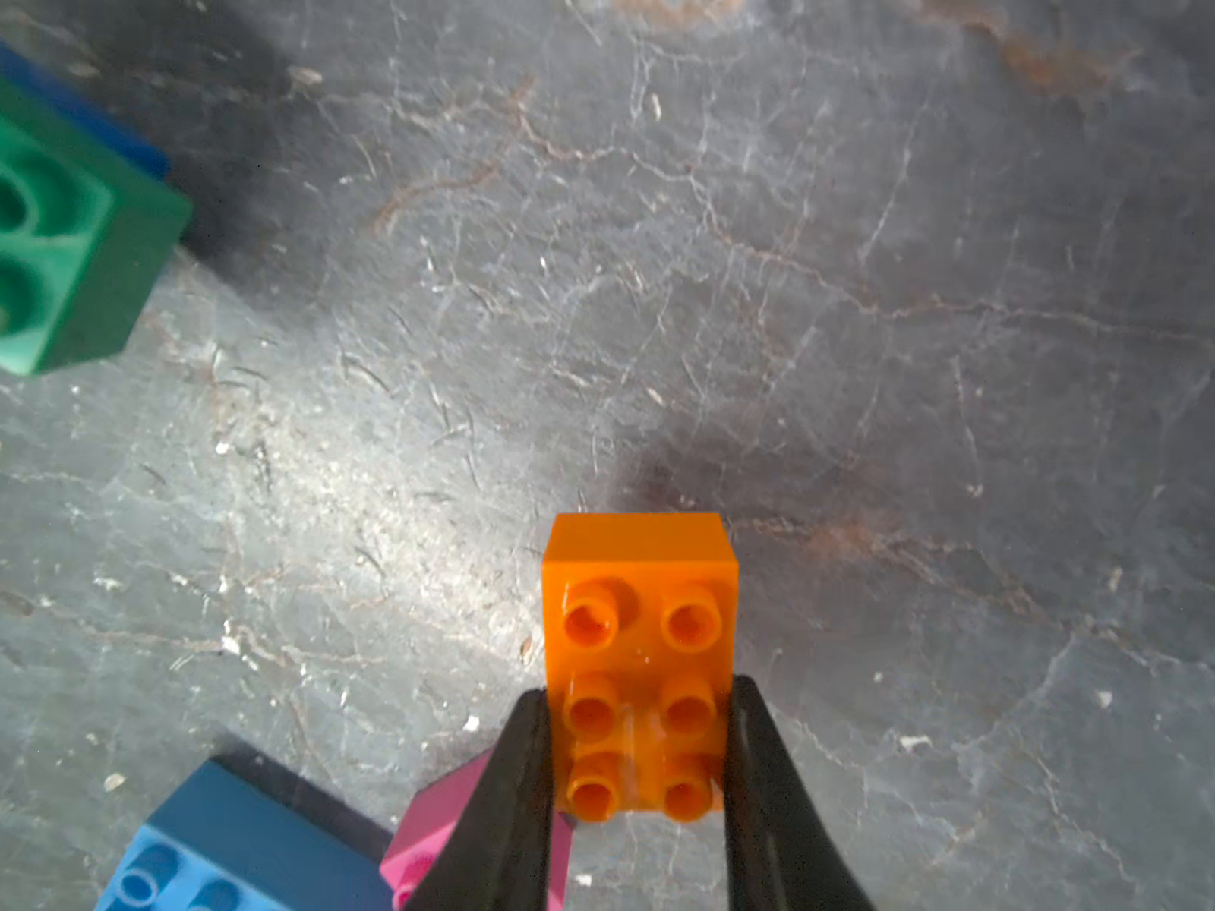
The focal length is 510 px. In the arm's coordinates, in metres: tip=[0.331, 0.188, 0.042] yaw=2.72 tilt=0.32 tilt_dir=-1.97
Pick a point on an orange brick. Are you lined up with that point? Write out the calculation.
Orange brick: pixel (637, 600)
Where the gripper would land: (628, 732)
Gap right in the picture ~ 0.001 m
Gap up in the picture ~ 0.029 m
Picture right, in the arm's axes = (cos(yaw), sin(yaw)) = (cos(2.72), sin(2.72)) = (-0.912, 0.409)
Picture up, in the arm's axes = (-sin(yaw), cos(yaw)) = (-0.409, -0.912)
Move = gap right * picture right + gap up * picture up = 0.001 * (-0.912, 0.409) + 0.029 * (-0.409, -0.912) = (-0.013, -0.026) m
Goal = tip + move = (0.331, 0.188) + (-0.013, -0.026) = (0.318, 0.162) m
Length of the move = sqrt((-0.013)**2 + (-0.026)**2) = 0.029 m
Lined up (within 0.02 m)? 0.029 >= 0.02, so no
